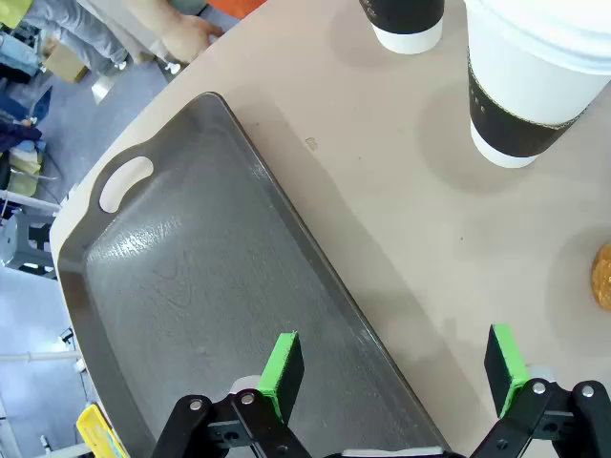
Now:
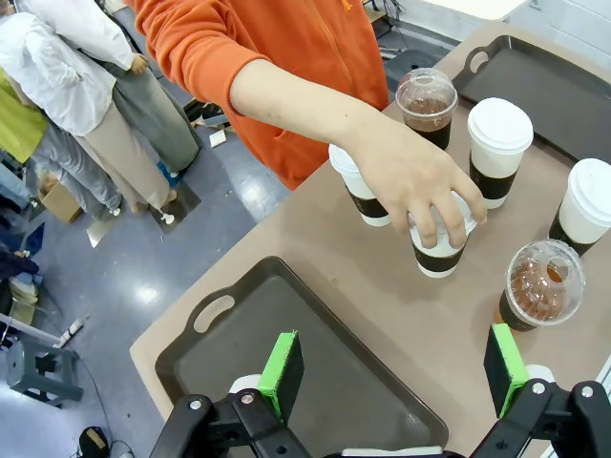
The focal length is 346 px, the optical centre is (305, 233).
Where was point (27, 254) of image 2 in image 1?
[34, 121]
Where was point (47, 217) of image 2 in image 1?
[55, 80]
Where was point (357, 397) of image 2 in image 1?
[317, 366]
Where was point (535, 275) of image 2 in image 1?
out of view
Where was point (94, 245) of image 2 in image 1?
[97, 103]
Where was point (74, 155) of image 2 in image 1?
[72, 10]
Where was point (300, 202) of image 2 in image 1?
[277, 13]
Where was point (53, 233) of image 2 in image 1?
[60, 95]
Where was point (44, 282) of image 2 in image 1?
[47, 148]
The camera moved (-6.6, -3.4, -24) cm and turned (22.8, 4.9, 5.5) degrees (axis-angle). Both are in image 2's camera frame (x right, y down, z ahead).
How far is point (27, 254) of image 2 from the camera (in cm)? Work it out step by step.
Same point in image 1: (34, 121)
Lens distortion: too large to triangulate
Estimated depth ≈ 248.0 cm
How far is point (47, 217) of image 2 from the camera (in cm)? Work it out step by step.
Same point in image 1: (55, 80)
Lens distortion: too large to triangulate
Estimated depth ≈ 266.6 cm
